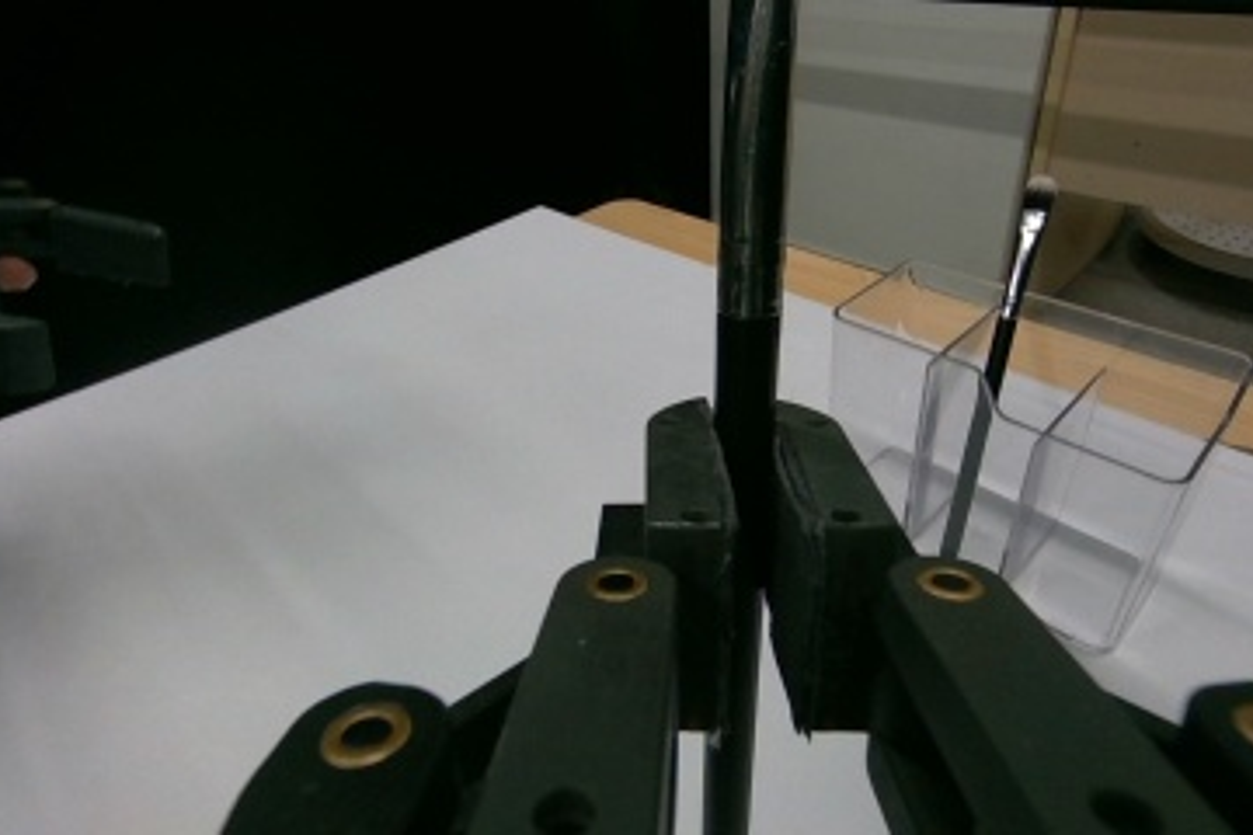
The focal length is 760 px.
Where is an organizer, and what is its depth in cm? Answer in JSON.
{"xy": [1038, 478], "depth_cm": 25.6}
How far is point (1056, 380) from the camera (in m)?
0.293
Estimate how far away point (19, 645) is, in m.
0.315
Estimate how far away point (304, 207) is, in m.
1.114
